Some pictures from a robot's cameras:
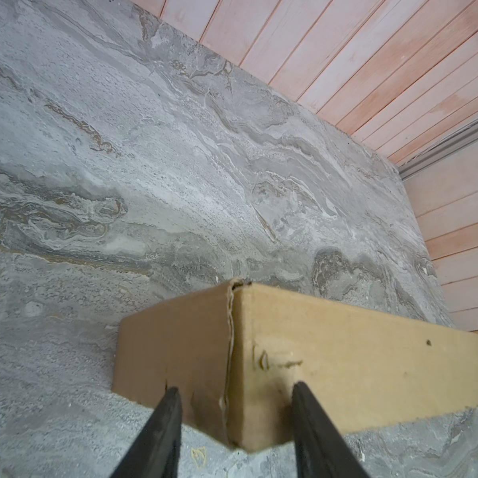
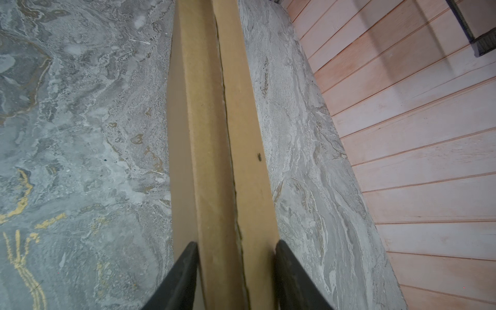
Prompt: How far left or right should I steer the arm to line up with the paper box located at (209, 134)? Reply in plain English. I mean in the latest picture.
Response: 1.3 cm left to line up with the paper box located at (209, 134).

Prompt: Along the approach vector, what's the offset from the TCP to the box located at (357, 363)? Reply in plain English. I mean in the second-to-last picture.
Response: Estimated 2.6 cm.

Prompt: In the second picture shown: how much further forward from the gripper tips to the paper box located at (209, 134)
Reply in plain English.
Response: Approximately 2.9 cm.

